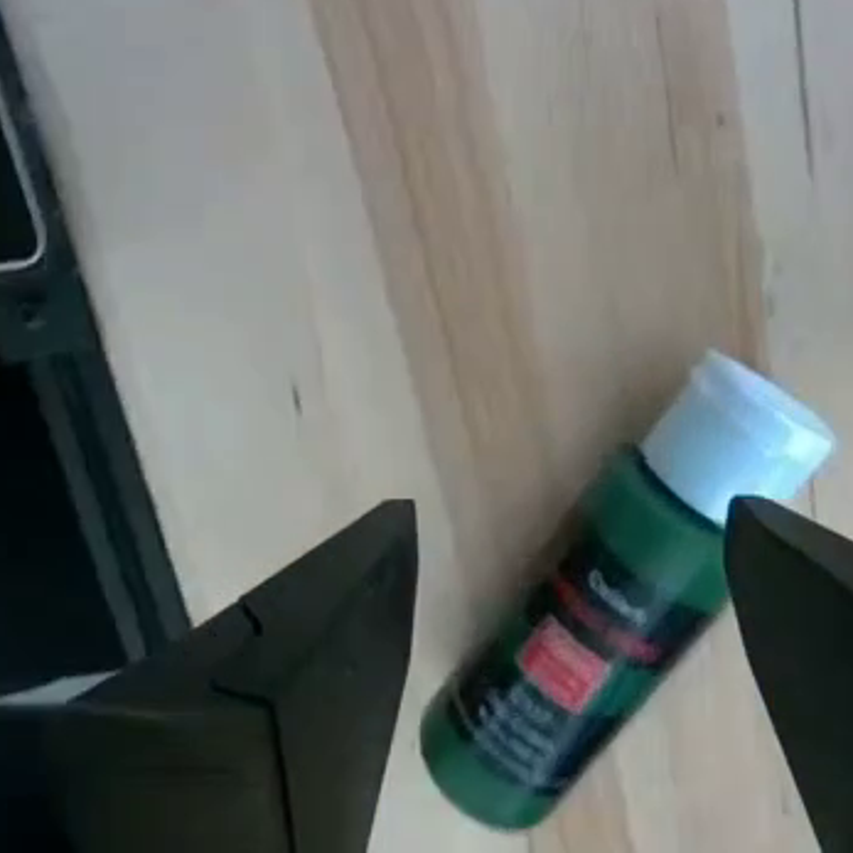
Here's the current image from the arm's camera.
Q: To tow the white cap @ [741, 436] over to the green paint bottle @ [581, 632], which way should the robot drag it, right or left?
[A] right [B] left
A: B
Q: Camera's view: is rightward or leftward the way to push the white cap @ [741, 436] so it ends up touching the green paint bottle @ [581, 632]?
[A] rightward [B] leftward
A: B
